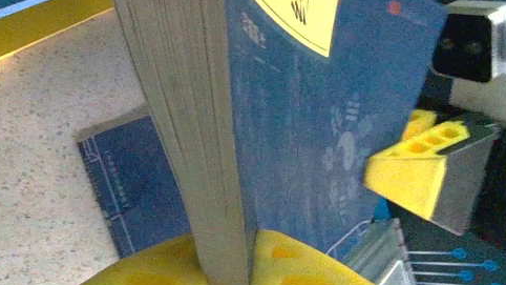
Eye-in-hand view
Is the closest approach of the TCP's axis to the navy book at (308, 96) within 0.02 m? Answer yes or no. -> No.
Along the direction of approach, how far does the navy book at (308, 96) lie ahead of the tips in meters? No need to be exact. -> 0.07
